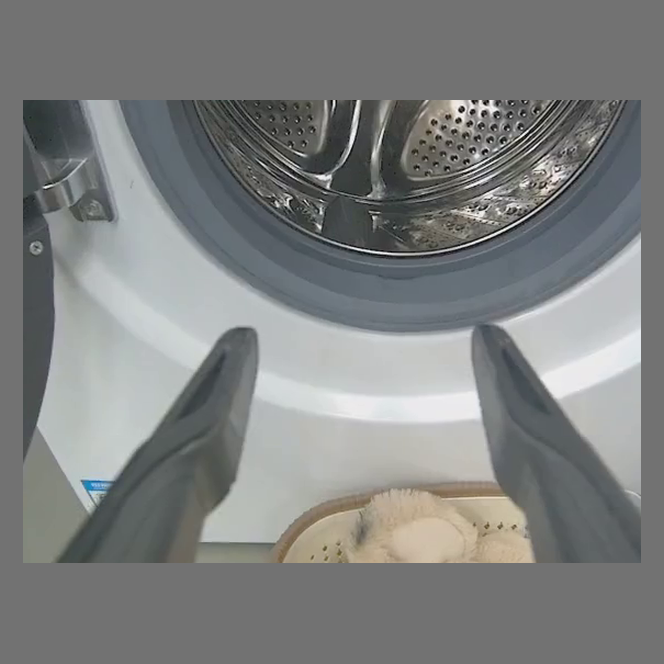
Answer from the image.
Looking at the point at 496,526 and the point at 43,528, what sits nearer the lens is the point at 496,526.
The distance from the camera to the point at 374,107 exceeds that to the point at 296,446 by 0.145 m.
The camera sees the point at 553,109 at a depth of 0.648 m.
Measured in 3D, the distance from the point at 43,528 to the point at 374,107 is 0.612 m.
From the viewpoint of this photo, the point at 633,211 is 0.320 m away.
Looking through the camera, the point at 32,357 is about 0.323 m away.
